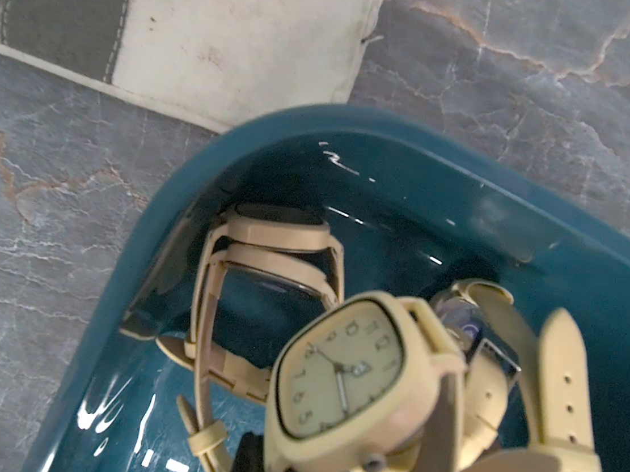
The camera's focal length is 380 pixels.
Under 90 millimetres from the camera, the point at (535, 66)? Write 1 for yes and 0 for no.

0

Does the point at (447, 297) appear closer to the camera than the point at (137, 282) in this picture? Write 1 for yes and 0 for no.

0

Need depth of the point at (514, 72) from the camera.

Close to 163 millimetres.

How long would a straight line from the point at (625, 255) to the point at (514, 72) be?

I get 92 millimetres.

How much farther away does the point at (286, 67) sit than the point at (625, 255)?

Just about 40 millimetres.

